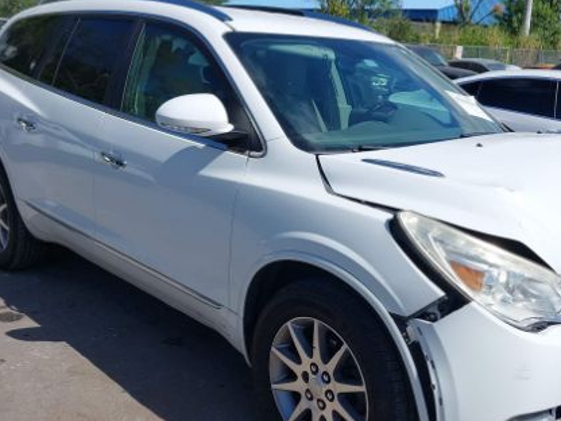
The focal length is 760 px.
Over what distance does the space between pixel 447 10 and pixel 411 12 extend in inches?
97.4

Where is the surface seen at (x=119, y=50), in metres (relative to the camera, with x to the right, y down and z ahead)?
(-0.88, -0.87, 4.22)

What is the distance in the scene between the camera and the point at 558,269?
2527 mm

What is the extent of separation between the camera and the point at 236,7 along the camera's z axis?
14.0 ft

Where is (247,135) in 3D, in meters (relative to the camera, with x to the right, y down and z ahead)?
(-0.14, -0.32, 3.30)

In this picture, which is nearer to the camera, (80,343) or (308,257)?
(308,257)

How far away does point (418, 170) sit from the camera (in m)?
2.87

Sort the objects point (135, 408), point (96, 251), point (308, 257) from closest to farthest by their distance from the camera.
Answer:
point (308, 257), point (135, 408), point (96, 251)

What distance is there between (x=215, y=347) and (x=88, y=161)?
1258 millimetres

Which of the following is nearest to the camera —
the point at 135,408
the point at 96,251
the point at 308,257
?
the point at 308,257

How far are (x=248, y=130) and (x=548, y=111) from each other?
5.26m

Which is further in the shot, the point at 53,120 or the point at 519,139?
the point at 53,120

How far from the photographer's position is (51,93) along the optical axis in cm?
465

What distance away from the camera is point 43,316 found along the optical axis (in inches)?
185

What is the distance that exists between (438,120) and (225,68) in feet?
3.70

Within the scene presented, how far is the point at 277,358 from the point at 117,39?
212 cm

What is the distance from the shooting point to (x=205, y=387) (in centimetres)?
387

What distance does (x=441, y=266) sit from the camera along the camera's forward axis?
8.25 feet

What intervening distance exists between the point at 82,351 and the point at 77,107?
1.36 metres

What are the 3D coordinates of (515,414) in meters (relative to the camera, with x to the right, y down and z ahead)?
(0.79, 0.69, 2.50)

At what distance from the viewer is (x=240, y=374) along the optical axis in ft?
13.3

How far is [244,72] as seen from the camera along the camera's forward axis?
3454 millimetres

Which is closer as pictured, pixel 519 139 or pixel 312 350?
pixel 312 350
